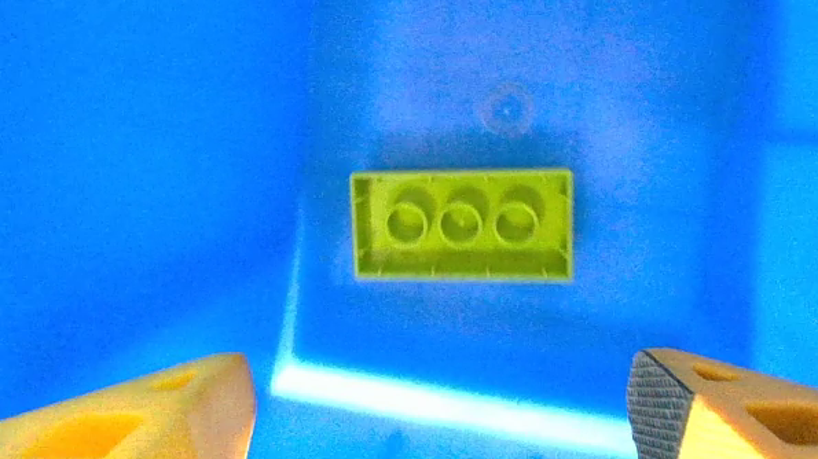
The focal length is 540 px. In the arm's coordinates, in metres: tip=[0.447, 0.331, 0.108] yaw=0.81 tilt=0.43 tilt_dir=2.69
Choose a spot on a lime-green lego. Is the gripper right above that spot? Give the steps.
Lime-green lego: pixel (422, 224)
Spot straight below the gripper: (471, 286)
Gap right in the picture ≈ -0.015 m
Gap up in the picture ≈ 0.017 m
Picture right, in the arm's axes = (cos(yaw), sin(yaw)) = (cos(0.81), sin(0.81)) = (0.689, 0.724)
Picture up, in the arm's axes = (-sin(yaw), cos(yaw)) = (-0.724, 0.689)
Move = gap right × picture right + gap up × picture up = -0.015 × (0.689, 0.724) + 0.017 × (-0.724, 0.689) = (-0.023, 0.001) m
Goal = tip + move = (0.447, 0.331) + (-0.023, 0.001) = (0.424, 0.332) m
Length of the move = √((-0.023)² + 0.001²) = 0.023 m
Lined up (within 0.02 m)? 0.023 ≥ 0.02, so no
